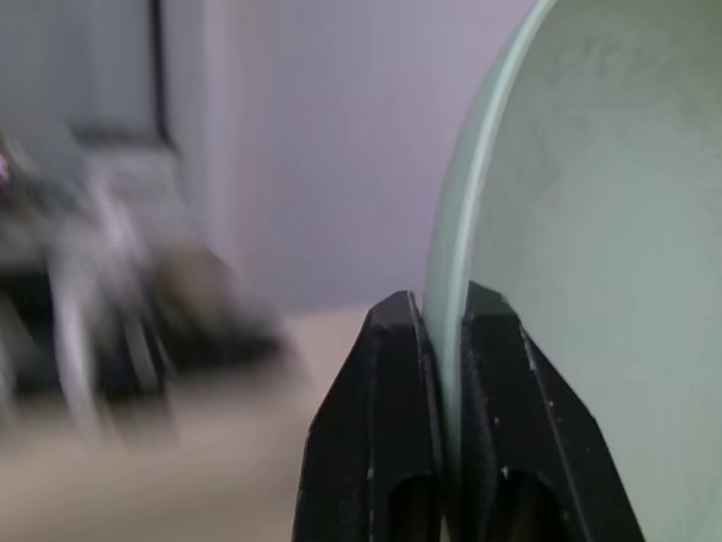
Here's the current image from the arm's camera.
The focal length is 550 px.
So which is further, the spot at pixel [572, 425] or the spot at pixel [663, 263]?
the spot at pixel [663, 263]
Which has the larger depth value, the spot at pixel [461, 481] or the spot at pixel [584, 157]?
the spot at pixel [584, 157]
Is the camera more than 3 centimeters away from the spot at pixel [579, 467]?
yes
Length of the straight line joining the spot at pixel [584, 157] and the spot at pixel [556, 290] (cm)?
3.5 centimeters
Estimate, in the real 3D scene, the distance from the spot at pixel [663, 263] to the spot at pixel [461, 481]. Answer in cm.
12.0 centimeters
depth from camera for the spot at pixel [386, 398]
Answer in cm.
6.5 centimeters
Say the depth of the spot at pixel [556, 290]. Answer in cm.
12.4 centimeters
